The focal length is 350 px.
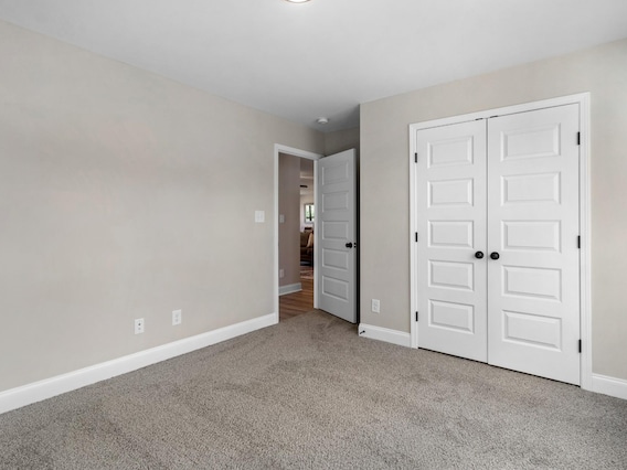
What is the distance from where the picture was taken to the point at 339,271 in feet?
14.0

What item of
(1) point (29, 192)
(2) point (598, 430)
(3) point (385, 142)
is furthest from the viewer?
(3) point (385, 142)

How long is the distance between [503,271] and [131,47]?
3.23 meters

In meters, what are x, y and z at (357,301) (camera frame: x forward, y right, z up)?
(4.07, 0.51, -0.78)

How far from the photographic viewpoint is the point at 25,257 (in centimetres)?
225

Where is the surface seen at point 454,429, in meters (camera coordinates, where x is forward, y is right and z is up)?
(1.92, 0.78, -1.08)

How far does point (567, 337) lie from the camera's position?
2.47 meters

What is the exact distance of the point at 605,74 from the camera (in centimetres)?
232

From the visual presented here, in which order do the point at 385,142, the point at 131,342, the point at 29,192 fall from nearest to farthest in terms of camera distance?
the point at 29,192 → the point at 131,342 → the point at 385,142

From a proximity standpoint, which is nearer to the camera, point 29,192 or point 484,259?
point 29,192

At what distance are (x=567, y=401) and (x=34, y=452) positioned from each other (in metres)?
3.08

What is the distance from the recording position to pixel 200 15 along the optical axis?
2.07 meters

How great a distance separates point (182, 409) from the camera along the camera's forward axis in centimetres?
216

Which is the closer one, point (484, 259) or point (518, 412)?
point (518, 412)

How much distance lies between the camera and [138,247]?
2.81m

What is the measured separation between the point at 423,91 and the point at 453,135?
0.52 metres

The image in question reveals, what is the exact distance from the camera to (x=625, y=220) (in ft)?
7.39

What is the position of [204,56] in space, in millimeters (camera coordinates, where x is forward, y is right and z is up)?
(2584, -798, 1312)

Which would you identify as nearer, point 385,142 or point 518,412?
point 518,412

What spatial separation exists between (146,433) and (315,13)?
2.55m

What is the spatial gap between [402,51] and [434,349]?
2.47 metres

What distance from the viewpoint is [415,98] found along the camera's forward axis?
10.4 ft

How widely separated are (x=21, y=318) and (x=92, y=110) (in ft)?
4.81
